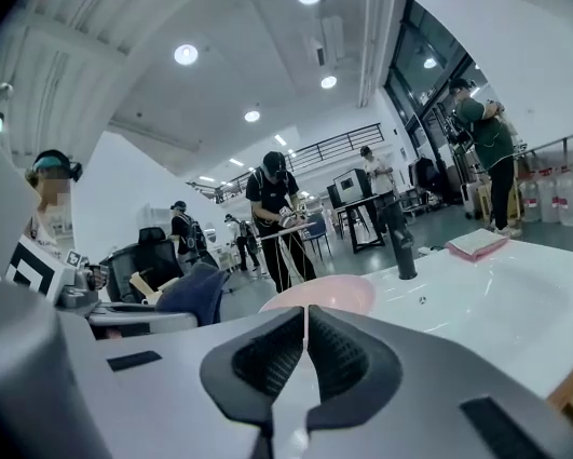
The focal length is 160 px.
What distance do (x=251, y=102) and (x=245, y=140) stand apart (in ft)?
4.751

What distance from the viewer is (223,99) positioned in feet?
13.135

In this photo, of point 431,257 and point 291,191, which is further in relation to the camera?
point 291,191

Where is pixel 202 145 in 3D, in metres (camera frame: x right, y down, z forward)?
(-3.187, -3.081, 5.434)

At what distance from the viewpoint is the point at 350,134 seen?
4860 millimetres

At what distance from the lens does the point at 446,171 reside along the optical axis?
2634 mm

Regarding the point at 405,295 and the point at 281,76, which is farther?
the point at 281,76

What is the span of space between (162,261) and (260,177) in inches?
61.88

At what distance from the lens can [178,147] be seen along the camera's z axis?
513.4 cm

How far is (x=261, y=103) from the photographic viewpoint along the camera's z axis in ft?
14.439

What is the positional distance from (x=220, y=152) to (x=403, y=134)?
20.321ft

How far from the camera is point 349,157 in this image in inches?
190.85

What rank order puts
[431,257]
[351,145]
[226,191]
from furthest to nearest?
[226,191]
[351,145]
[431,257]

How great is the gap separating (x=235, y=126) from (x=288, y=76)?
2.399m

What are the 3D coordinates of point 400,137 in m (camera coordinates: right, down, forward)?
(3.285, -2.719, 3.708)

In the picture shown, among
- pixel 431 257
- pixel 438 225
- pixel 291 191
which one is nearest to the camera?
pixel 431 257

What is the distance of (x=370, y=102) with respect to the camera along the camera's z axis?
4384 mm

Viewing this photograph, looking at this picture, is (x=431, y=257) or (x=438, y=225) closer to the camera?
(x=431, y=257)

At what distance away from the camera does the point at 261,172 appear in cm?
141.8

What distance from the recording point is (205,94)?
3.658m

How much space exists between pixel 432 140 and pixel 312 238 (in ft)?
12.631

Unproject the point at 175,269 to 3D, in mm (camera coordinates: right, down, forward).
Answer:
(-1386, 492, 1843)

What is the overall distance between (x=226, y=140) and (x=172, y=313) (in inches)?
256.87
